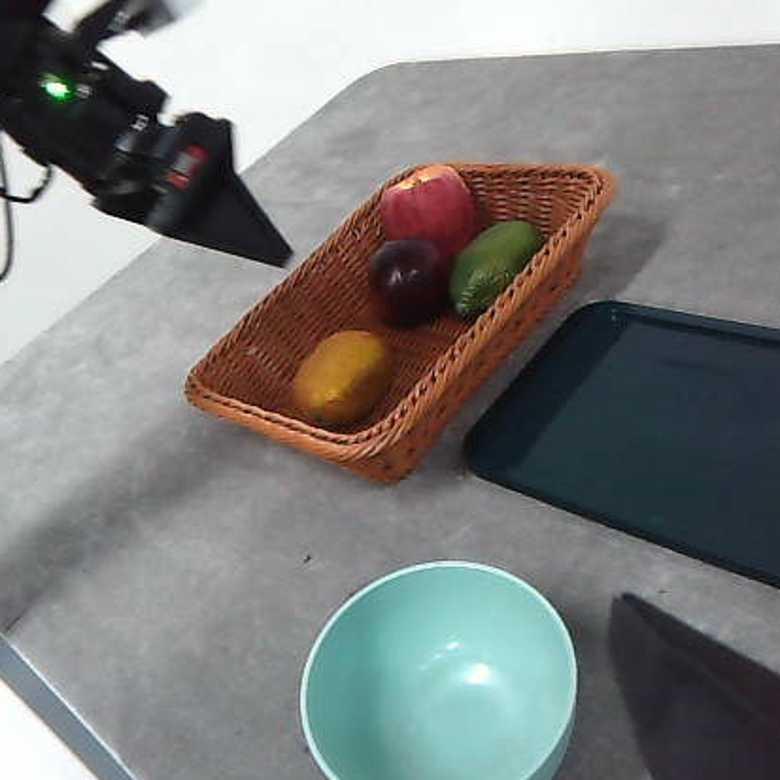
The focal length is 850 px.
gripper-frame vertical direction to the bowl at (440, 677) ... down
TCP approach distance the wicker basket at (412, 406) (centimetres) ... 35.2
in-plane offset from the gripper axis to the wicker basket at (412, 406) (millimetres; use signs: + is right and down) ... 67, 98
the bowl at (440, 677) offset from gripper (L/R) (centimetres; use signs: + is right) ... 6.9
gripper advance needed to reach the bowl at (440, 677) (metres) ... 0.229
